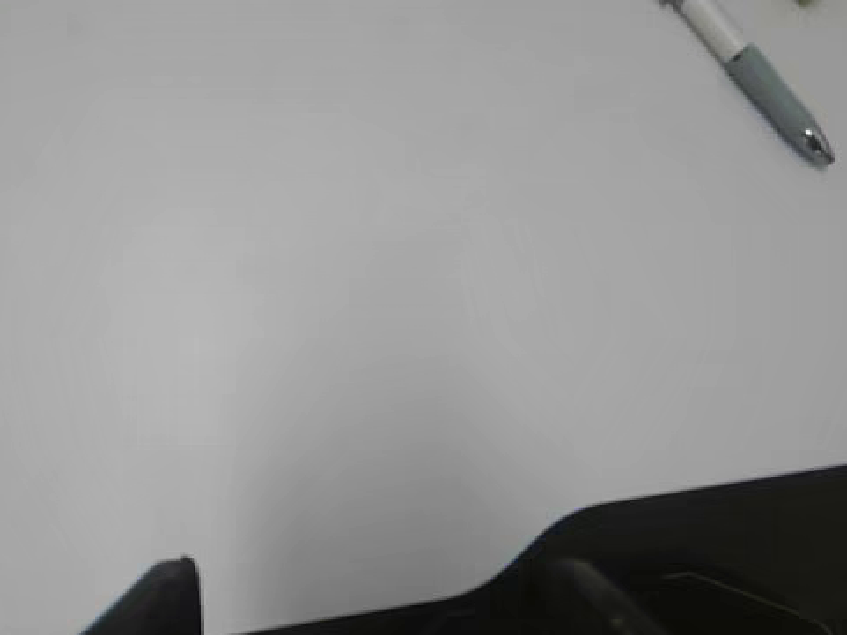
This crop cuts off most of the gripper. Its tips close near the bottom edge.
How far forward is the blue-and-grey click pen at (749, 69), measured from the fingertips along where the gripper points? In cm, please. Around 25.6 centimeters
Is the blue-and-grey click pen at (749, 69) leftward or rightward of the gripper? Right
